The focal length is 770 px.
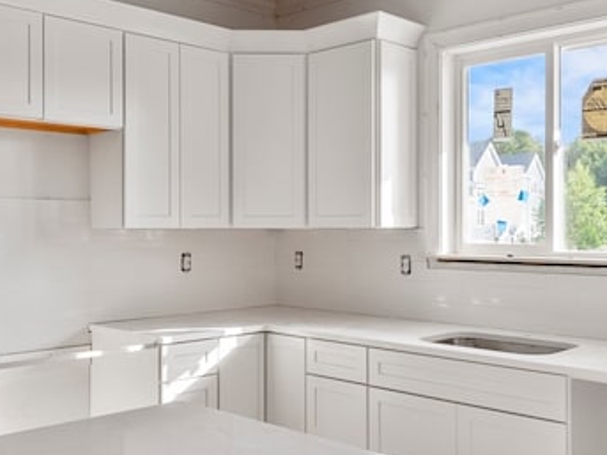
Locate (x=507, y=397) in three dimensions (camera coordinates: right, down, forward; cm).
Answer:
(76, 63, 285)

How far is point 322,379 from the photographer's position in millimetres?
3537

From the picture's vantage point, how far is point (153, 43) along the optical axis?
3.79 metres

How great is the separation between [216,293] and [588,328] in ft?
6.91

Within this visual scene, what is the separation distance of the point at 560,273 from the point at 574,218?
0.26 m

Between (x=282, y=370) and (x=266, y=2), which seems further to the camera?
(x=266, y=2)

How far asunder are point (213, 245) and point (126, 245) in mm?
556

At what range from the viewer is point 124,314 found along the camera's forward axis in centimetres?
408

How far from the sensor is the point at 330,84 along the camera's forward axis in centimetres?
392

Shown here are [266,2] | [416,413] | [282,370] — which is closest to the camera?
[416,413]

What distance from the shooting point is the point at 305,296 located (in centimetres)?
458

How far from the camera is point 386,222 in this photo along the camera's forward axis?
12.4 ft

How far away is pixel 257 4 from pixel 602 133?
2.29 metres

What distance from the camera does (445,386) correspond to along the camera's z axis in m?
3.04

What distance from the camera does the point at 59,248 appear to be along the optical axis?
3.83 meters

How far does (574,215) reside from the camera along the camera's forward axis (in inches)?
136

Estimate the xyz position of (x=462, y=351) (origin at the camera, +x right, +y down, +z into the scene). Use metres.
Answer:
(0.62, 0.48, 2.98)

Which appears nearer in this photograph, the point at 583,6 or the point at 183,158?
the point at 583,6

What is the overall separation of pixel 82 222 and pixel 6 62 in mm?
925

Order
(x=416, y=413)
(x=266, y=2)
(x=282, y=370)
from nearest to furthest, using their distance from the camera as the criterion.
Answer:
1. (x=416, y=413)
2. (x=282, y=370)
3. (x=266, y=2)

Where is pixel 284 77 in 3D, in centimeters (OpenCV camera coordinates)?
(-10, -79, 403)

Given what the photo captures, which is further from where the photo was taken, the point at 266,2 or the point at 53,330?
the point at 266,2

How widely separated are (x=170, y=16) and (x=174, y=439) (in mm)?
2742
